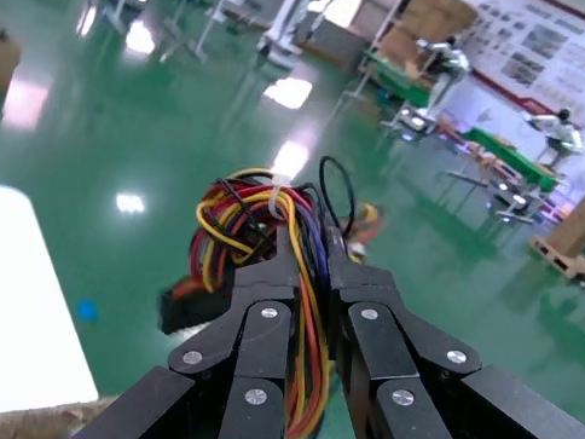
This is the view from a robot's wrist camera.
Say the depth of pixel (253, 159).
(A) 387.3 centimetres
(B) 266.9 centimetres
A
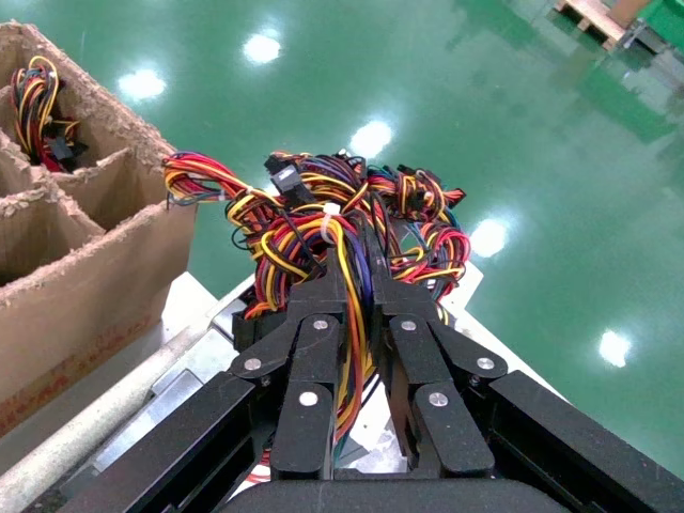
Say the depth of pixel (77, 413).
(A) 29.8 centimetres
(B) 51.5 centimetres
B
